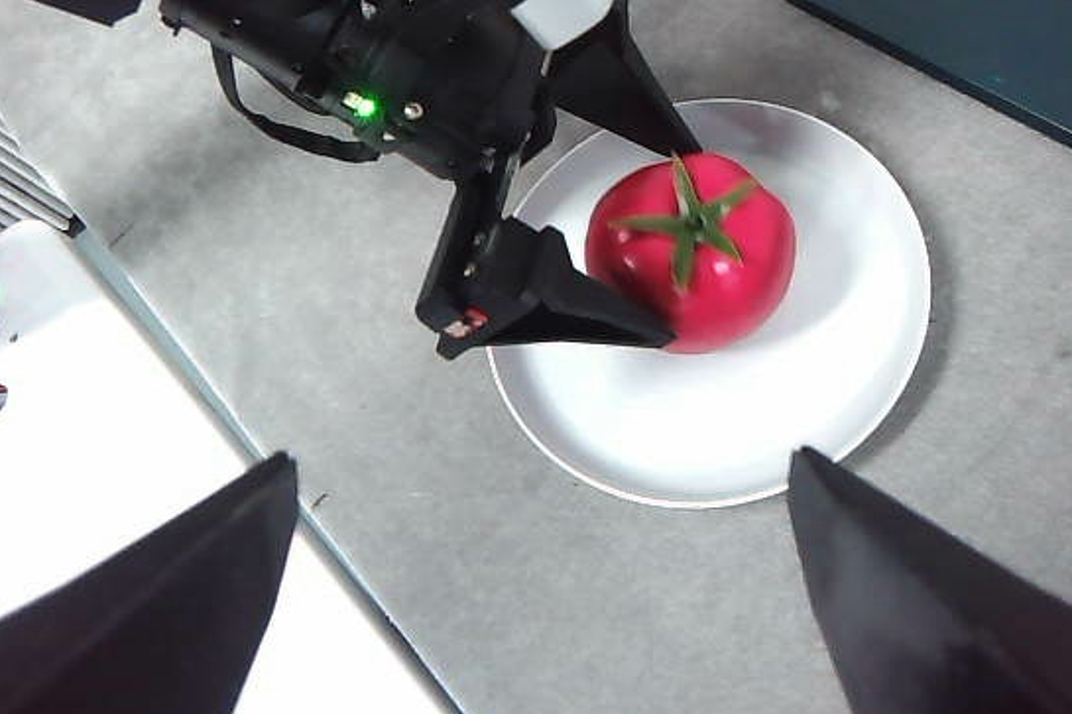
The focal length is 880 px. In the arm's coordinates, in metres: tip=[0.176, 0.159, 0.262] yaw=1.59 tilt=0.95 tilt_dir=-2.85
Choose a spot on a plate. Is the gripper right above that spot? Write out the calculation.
Plate: at (844, 366)
Going straight down, the gripper lands at: (775, 670)
Offset right in the picture ≈ 0.042 m
Offset up in the picture ≈ 0.108 m
Picture right, in the arm's axes = (cos(yaw), sin(yaw)) = (cos(1.59), sin(1.59)) = (-0.019, 1.000)
Picture up, in the arm's axes = (-sin(yaw), cos(yaw)) = (-1.000, -0.019)
Move = offset right × picture right + offset up × picture up = 0.042 × (-0.019, 1.000) + 0.108 × (-1.000, -0.019) = (-0.109, 0.040) m
Target = tip + move = (0.176, 0.159) + (-0.109, 0.040) = (0.067, 0.199) m
Length of the move = √((-0.109)² + 0.040²) = 0.116 m
Lined up (within 0.02 m)? 0.116 ≥ 0.02, so no
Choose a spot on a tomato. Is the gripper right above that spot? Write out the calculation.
Tomato: at (697, 250)
Going straight down, the gripper lands at: (775, 670)
Offset right in the picture ≈ -0.002 m
Offset up in the picture ≈ 0.134 m
Picture right, in the arm's axes = (cos(yaw), sin(yaw)) = (cos(1.59), sin(1.59)) = (-0.019, 1.000)
Picture up, in the arm's axes = (-sin(yaw), cos(yaw)) = (-1.000, -0.019)
Move = offset right × picture right + offset up × picture up = -0.002 × (-0.019, 1.000) + 0.134 × (-1.000, -0.019) = (-0.134, -0.005) m
Target = tip + move = (0.176, 0.159) + (-0.134, -0.005) = (0.042, 0.154) m
Length of the move = √((-0.134)² + (-0.005)²) = 0.134 m
Lined up (within 0.02 m)? 0.134 ≥ 0.02, so no
